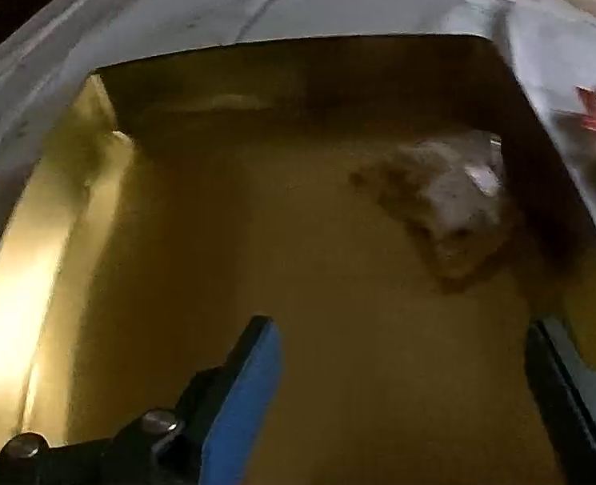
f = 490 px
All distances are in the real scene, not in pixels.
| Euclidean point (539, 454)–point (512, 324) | 0.065 metres |
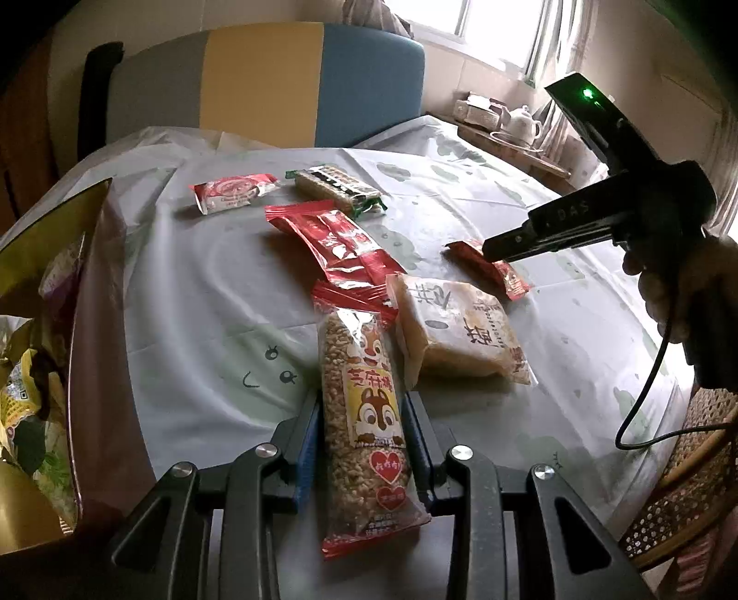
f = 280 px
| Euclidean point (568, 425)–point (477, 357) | 0.085 metres |
